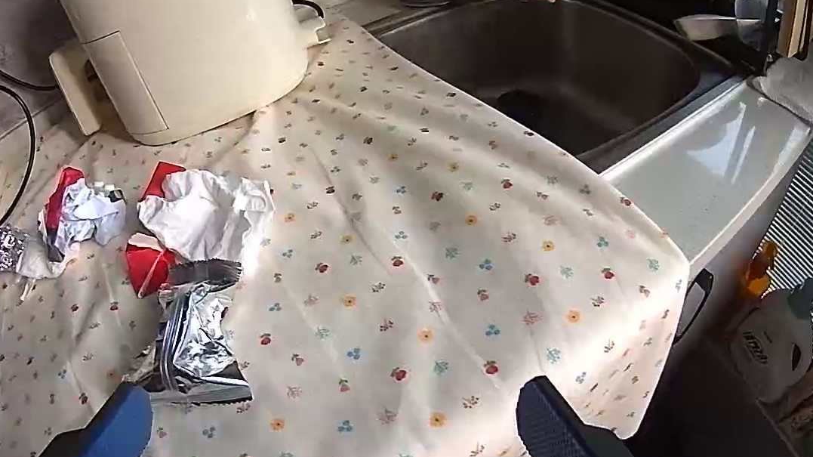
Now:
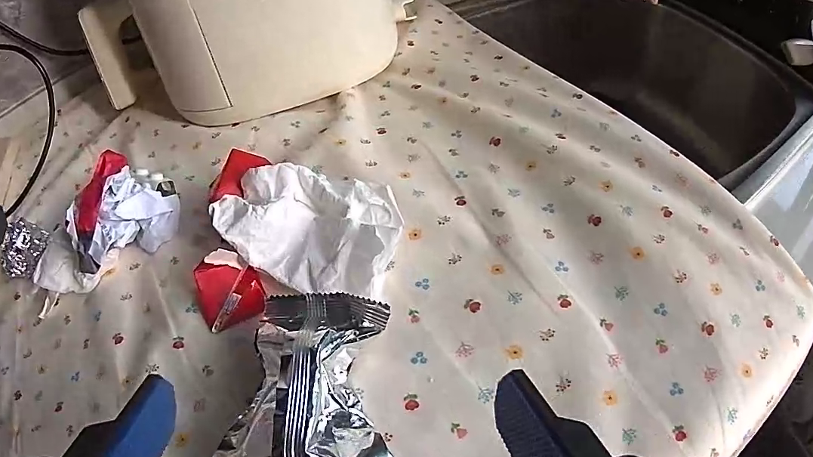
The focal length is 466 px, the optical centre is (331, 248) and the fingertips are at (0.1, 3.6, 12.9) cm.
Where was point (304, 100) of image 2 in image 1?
[227, 119]
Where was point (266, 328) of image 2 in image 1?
[165, 287]
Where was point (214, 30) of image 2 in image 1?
[149, 70]
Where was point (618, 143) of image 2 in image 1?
[476, 131]
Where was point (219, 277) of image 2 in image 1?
[143, 256]
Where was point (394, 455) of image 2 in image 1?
[246, 376]
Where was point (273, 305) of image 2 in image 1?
[174, 272]
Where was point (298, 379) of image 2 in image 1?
[175, 316]
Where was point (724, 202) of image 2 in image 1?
[574, 172]
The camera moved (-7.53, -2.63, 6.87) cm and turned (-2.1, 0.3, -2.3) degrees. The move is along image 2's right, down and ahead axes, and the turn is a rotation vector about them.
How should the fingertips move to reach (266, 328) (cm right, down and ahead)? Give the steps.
Same point in image 1: (165, 287)
Lens distortion: too large to triangulate
Depth by eye ≈ 20.7 cm
Right of the camera = (x − centre x) × depth / focal length = (266 − 331) × 20.7 / 466 = -2.9 cm
Down from the camera = (y − centre y) × depth / focal length = (328 − 248) × 20.7 / 466 = 3.6 cm
Offset = (right, down, depth) − fingertips = (-2.9, 3.6, 20.7) − (0.1, 3.6, 12.9) = (-3.0, 0.0, 7.8) cm
Would the fingertips close on that exact spot? no
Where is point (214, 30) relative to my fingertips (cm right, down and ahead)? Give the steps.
Same point in image 1: (149, 70)
Lens distortion: too large to triangulate
Depth by eye ≈ 29.0 cm
Right of the camera ≈ -8.1 cm
Down from the camera ≈ -15.1 cm
Offset = (right, down, depth) − fingertips = (-8.1, -15.1, 29.0) − (0.1, 3.6, 12.9) = (-8.2, -18.7, 16.1) cm
Would the fingertips close on that exact spot? no
